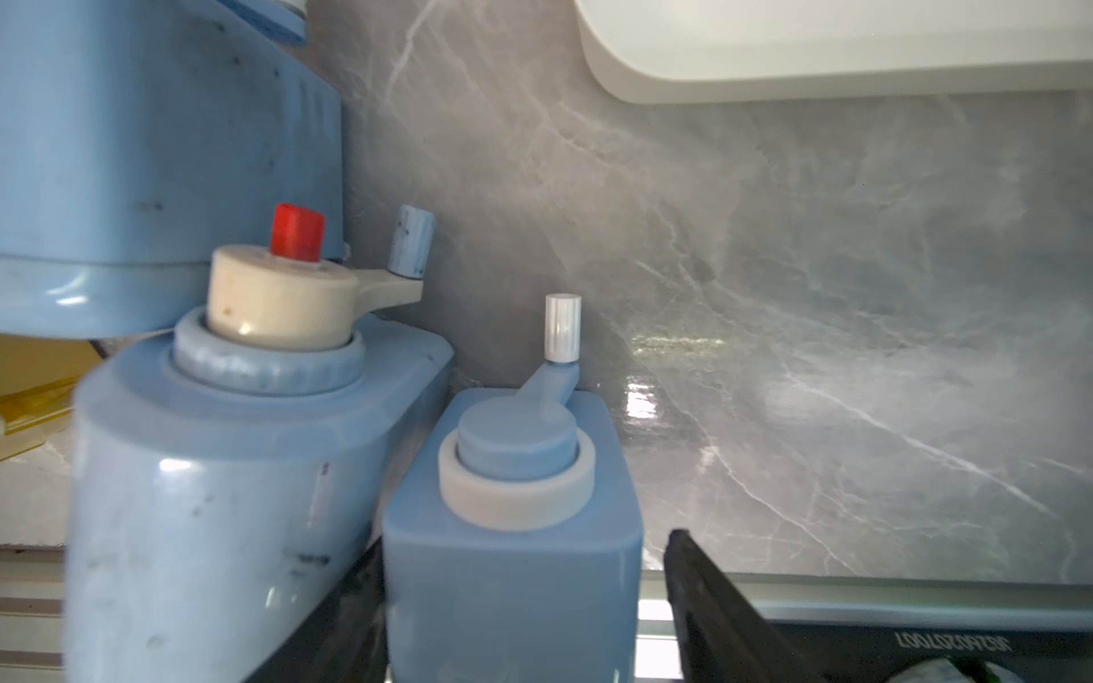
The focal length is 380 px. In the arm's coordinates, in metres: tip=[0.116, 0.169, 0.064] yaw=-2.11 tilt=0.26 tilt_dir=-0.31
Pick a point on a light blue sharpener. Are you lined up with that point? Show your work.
Light blue sharpener: at (508, 473)
Going straight down, the gripper lands at: (537, 552)
Error right in the picture: about -0.004 m
Error up in the picture: about 0.029 m
Picture right, in the arm's axes = (cos(yaw), sin(yaw)) = (cos(-2.11), sin(-2.11)) = (-0.513, -0.858)
Picture up, in the arm's axes = (-sin(yaw), cos(yaw)) = (0.858, -0.513)
Move = error right * picture right + error up * picture up = -0.004 * (-0.513, -0.858) + 0.029 * (0.858, -0.513) = (0.027, -0.011) m
Goal = tip + move = (0.116, 0.169) + (0.027, -0.011) = (0.143, 0.158) m
Distance to move = sqrt(0.027^2 + (-0.011)^2) = 0.029 m
Lined up (within 0.02 m)? 0.029 >= 0.02, so no
